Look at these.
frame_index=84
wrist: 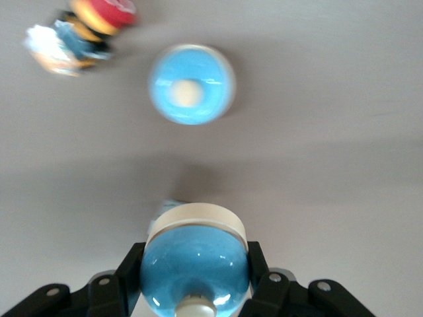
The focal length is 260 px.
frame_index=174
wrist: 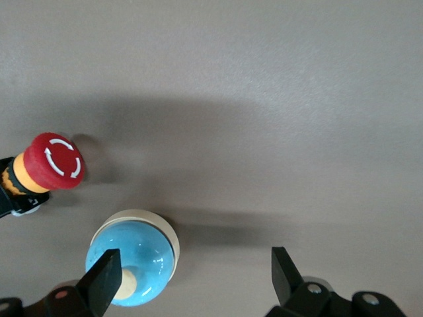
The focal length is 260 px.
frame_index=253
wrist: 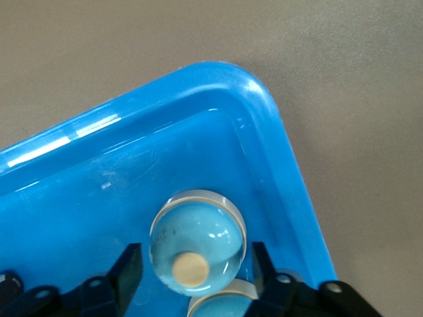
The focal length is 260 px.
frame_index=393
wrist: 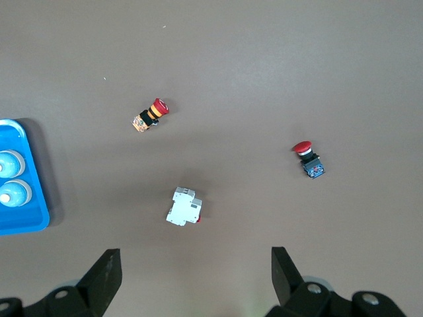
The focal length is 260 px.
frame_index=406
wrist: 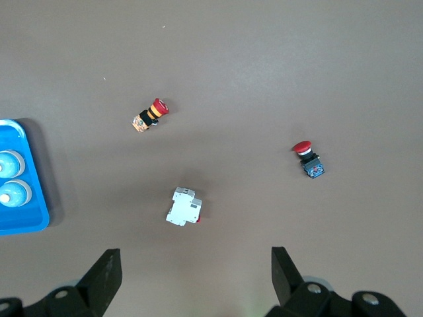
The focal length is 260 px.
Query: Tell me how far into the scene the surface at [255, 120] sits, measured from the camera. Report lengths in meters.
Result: 0.557 metres
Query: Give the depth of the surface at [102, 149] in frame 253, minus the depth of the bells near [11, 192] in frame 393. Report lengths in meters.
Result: -0.397 metres
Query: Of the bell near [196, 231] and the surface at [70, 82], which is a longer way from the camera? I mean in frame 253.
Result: The surface at [70, 82]
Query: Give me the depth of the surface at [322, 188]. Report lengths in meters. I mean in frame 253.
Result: 0.169 metres
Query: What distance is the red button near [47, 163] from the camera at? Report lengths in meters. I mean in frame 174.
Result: 0.149 metres
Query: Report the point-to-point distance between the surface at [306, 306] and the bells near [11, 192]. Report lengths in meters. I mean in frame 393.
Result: 0.677 metres
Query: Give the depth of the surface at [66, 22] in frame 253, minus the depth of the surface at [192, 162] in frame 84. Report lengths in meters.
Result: -0.095 metres
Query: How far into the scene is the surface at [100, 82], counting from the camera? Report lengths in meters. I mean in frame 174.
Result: 0.170 metres
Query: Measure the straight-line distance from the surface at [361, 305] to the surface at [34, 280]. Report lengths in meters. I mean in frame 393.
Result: 0.819 metres
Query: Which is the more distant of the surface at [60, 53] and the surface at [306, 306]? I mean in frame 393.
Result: The surface at [60, 53]
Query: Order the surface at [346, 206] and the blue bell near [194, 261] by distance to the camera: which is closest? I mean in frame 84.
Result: The blue bell near [194, 261]
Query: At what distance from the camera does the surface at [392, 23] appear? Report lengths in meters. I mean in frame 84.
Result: 0.182 metres
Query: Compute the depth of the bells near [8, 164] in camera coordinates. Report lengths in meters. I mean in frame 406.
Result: 0.558 metres
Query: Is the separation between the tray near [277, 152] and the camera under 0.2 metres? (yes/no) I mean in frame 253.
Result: Yes
